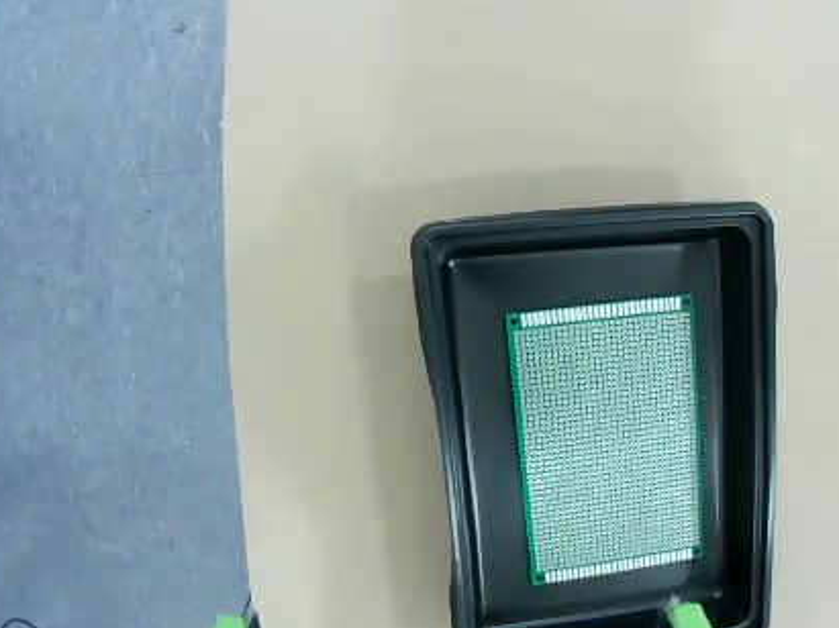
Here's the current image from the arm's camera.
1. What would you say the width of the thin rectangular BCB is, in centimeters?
It's about 8.0 centimetres across.
